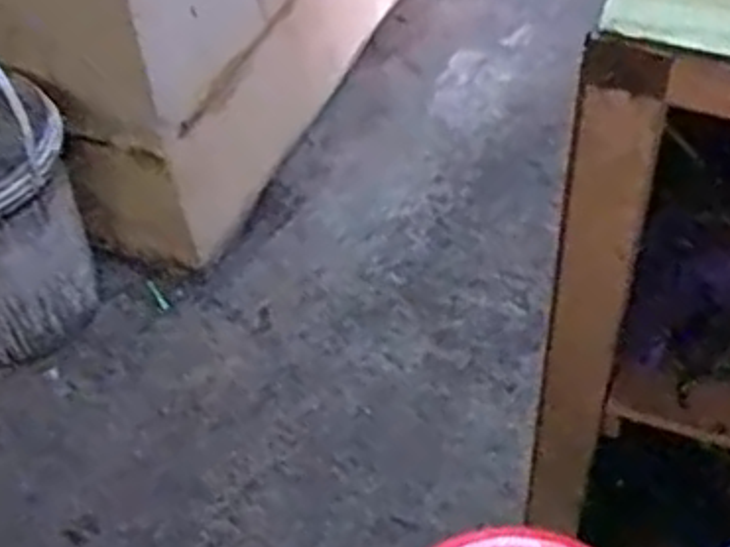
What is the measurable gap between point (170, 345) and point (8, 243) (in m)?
0.313

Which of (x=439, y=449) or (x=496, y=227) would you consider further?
(x=496, y=227)

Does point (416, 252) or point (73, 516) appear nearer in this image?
point (73, 516)

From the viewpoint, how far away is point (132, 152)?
5.862ft

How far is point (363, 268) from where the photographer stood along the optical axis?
190.7 cm

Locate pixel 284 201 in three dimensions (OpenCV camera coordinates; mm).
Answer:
(-141, -126, 1981)

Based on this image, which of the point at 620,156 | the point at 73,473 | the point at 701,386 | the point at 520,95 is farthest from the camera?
the point at 520,95

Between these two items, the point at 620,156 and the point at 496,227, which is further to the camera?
the point at 496,227

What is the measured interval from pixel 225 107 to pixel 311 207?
0.815 ft

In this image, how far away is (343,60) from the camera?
2158mm

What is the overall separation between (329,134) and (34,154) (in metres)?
0.638

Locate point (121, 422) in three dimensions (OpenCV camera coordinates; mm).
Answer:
(-385, 234, 1797)

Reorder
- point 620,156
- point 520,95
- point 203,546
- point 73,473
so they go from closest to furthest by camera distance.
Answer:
point 620,156 < point 203,546 < point 73,473 < point 520,95

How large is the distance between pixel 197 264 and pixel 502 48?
2.390 ft

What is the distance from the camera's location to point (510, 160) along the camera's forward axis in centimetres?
198.8

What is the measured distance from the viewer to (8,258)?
1711mm

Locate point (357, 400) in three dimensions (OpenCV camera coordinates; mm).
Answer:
(-12, 197, 1770)

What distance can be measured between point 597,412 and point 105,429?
1.117 meters

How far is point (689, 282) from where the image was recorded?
818mm

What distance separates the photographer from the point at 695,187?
30.91 inches

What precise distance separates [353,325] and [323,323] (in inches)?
1.99

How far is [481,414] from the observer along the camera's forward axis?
170.6 centimetres

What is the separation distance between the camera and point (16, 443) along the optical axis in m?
1.790
